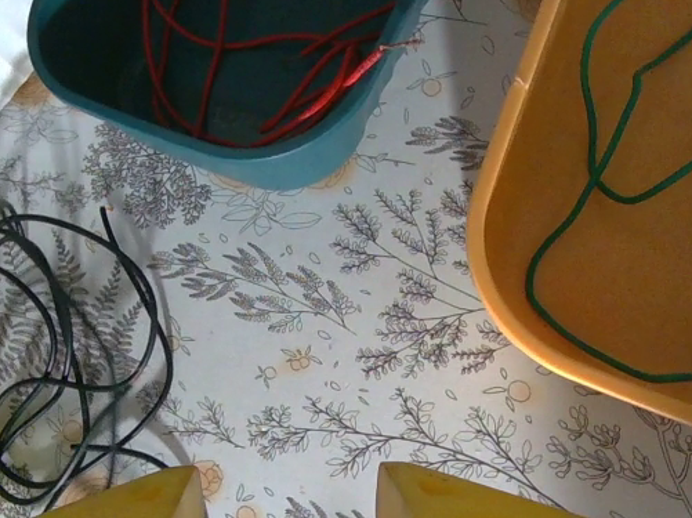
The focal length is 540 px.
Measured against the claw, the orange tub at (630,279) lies right.
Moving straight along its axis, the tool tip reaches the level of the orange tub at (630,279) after 5.2 in.
